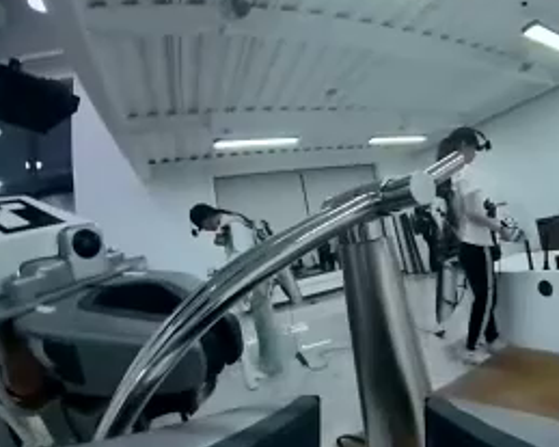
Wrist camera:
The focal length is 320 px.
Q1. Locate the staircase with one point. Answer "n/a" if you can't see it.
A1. n/a

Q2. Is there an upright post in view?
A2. yes

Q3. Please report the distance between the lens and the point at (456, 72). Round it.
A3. 11 ft

